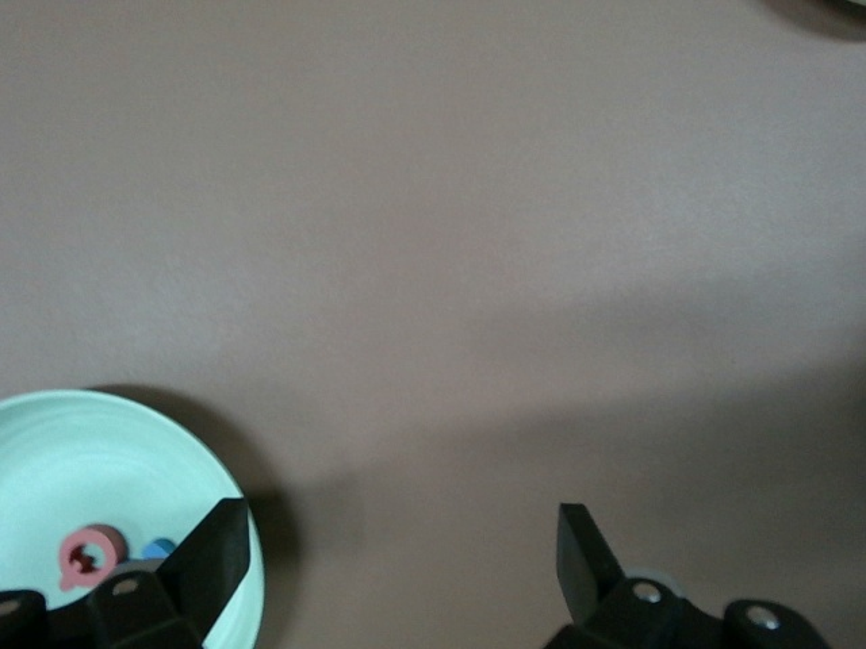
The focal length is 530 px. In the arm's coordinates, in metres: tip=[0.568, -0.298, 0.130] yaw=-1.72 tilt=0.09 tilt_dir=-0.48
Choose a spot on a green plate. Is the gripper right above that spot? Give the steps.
Green plate: at (85, 456)
Spot straight below the gripper: (413, 438)
Error right in the picture ≈ -0.183 m
Error up in the picture ≈ -0.004 m
Picture right, in the arm's axes = (cos(yaw), sin(yaw)) = (cos(-1.72), sin(-1.72)) = (-0.149, -0.989)
Picture up, in the arm's axes = (-sin(yaw), cos(yaw)) = (0.989, -0.149)
Move = error right * picture right + error up * picture up = -0.183 * (-0.149, -0.989) + (-0.004) * (0.989, -0.149) = (0.023, 0.182) m
Target = tip + move = (0.568, -0.298) + (0.023, 0.182) = (0.591, -0.116) m
Length of the move = sqrt(0.023^2 + 0.182^2) = 0.183 m
Lined up (within 0.02 m)? 0.183 >= 0.02, so no
